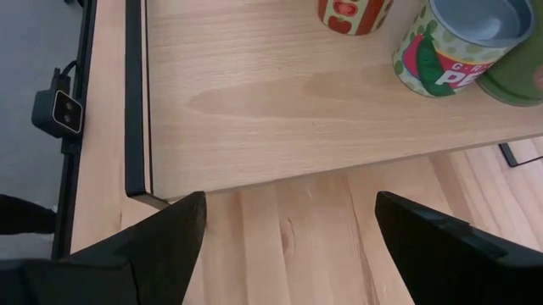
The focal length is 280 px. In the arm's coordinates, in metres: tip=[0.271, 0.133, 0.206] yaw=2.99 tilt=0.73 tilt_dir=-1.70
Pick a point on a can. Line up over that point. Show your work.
Can: pixel (464, 32)
Spot straight below the gripper: (284, 239)
Offset right in the image ≈ 0.111 m
Offset up in the image ≈ 0.111 m
Image right, in the arm's axes = (cos(yaw), sin(yaw)) = (cos(2.99), sin(2.99)) = (-0.989, 0.151)
Image up, in the arm's axes = (-sin(yaw), cos(yaw)) = (-0.151, -0.989)
Move = offset right · image right + offset up · image up = 0.111 · (-0.989, 0.151) + 0.111 · (-0.151, -0.989) = (-0.127, -0.093) m
Goal = tip + move = (0.271, 0.133) + (-0.127, -0.093) = (0.144, 0.040) m
Length of the move = √((-0.127)² + (-0.093)²) = 0.157 m
Lined up already (within 0.02 m)? 0.157 ≥ 0.02, so no
